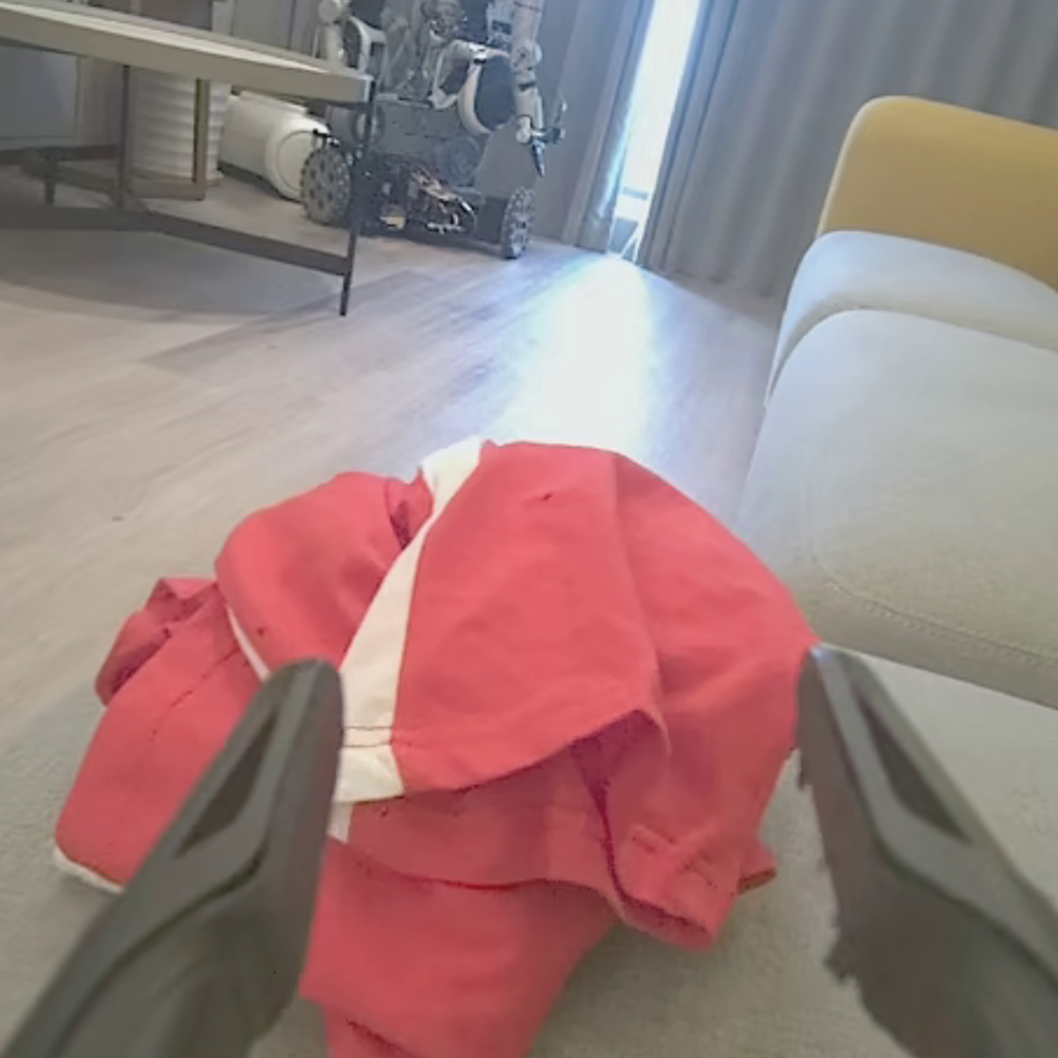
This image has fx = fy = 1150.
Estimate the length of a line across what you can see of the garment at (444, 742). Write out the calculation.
Actual size ≈ 15.6 cm
Edge pixels: (228, 538), (645, 933)
Size in the image = sqrt((645 - 228)^2 + (933 - 538)^2) = 574 px
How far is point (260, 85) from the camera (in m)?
1.950
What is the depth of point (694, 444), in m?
2.078
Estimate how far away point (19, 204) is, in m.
2.599
